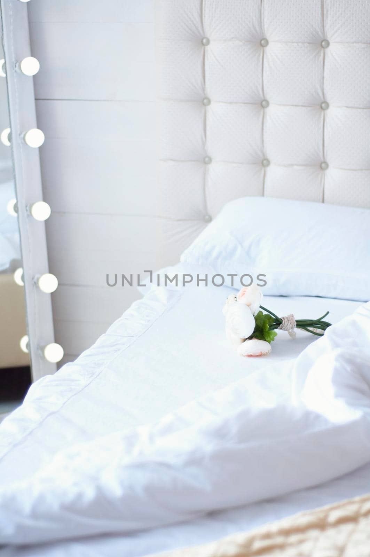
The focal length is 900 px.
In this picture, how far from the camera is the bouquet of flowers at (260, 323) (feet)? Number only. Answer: 7.4
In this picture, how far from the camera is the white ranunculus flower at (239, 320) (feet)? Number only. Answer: 7.3
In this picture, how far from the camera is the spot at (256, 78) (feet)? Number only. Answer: 9.4
